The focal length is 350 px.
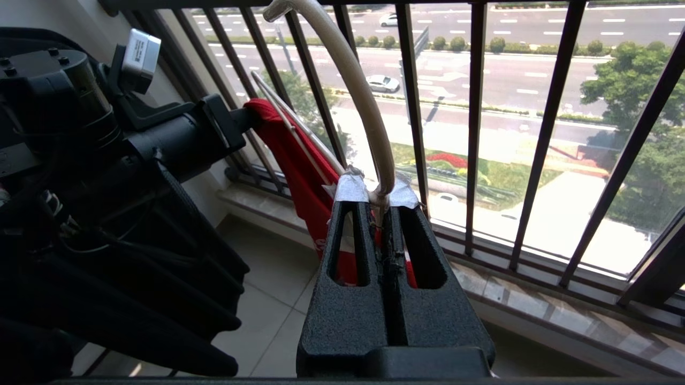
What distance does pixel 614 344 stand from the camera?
843mm

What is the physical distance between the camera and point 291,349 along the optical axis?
1370 mm

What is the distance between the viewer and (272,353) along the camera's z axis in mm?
1387

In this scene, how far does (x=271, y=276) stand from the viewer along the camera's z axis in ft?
5.254

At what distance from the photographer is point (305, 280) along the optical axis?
153.3cm

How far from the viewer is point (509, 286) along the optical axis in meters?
0.997

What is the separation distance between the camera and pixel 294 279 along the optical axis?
155.4 cm
